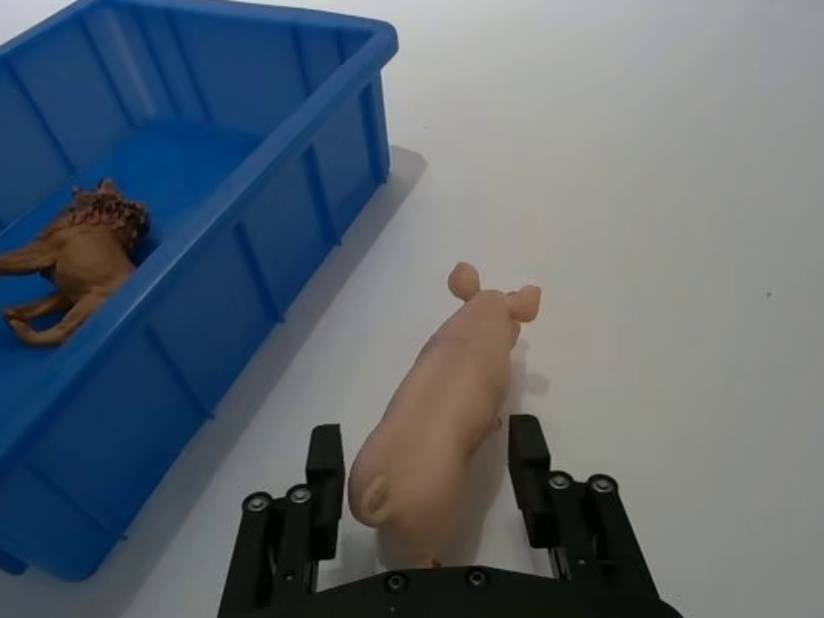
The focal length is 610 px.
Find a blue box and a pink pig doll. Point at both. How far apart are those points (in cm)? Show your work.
Blue box: pixel (227, 11), depth ~ 29.0 cm
Pink pig doll: pixel (450, 379), depth ~ 17.1 cm
Difference in the image plane ~ 18.7 cm
Depth difference = 29.0 - 17.1 = 11.9 cm
Total distance = sqrt(difference in the image plane**2 + depth difference**2) = sqrt(18.7**2 + 11.9**2) = 22.2 cm
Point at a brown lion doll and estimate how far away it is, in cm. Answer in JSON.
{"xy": [71, 258], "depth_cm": 23.7}
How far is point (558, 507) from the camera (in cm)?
14.2
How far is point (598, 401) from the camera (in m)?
0.215
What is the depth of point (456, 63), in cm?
37.9
